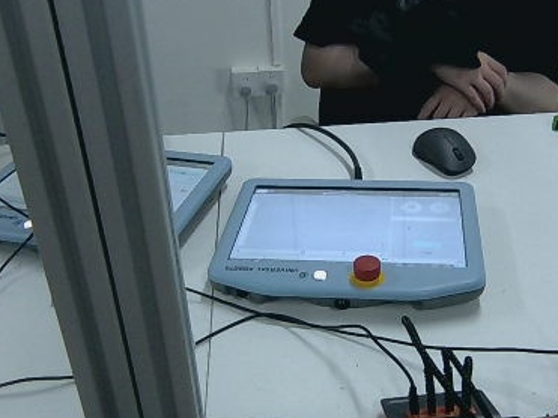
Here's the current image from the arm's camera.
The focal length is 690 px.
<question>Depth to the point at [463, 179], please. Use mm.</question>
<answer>Approximately 958 mm.</answer>
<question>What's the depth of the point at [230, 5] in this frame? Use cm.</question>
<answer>Approximately 227.4 cm.</answer>
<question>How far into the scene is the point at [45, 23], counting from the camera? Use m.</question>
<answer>Approximately 0.289 m.</answer>
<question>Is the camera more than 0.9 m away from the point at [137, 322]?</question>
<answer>No.</answer>
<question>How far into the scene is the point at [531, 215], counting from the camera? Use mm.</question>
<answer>Approximately 872 mm.</answer>
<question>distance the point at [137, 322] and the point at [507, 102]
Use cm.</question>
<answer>Approximately 112.1 cm.</answer>
